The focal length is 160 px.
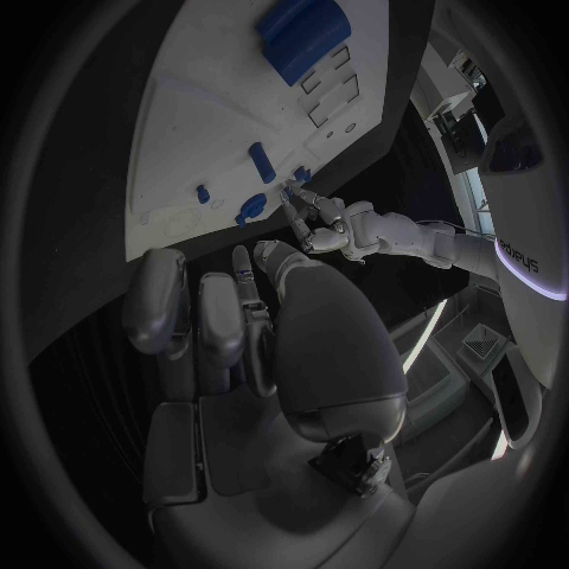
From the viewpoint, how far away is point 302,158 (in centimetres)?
25.4

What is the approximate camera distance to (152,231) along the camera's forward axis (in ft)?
0.576

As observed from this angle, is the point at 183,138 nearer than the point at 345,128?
Yes

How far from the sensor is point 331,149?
0.900 ft

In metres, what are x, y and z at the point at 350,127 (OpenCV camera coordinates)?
(0.124, -0.225, 0.218)

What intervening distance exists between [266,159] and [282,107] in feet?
0.174

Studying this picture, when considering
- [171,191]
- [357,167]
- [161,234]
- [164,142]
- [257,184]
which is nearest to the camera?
[164,142]

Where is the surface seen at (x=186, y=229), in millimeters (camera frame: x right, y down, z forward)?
(-160, -74, 237)

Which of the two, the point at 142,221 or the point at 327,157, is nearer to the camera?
the point at 142,221

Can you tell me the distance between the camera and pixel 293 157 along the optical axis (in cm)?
23.5

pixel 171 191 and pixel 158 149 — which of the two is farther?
pixel 171 191

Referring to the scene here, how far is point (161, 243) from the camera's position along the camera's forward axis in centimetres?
21.5

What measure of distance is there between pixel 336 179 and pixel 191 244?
20.28 inches

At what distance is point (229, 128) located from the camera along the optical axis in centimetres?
11.4

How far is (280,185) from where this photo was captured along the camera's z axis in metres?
0.323

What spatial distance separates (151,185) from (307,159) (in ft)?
0.859

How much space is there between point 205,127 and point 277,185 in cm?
23.4

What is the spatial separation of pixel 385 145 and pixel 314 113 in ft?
1.683

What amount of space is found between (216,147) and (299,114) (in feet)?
0.362

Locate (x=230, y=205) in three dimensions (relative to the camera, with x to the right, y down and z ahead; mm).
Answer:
(-93, -115, 271)

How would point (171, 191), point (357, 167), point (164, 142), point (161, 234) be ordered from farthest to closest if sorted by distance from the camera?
1. point (357, 167)
2. point (161, 234)
3. point (171, 191)
4. point (164, 142)

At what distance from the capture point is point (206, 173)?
14.6 centimetres

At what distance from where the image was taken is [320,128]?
0.650 feet
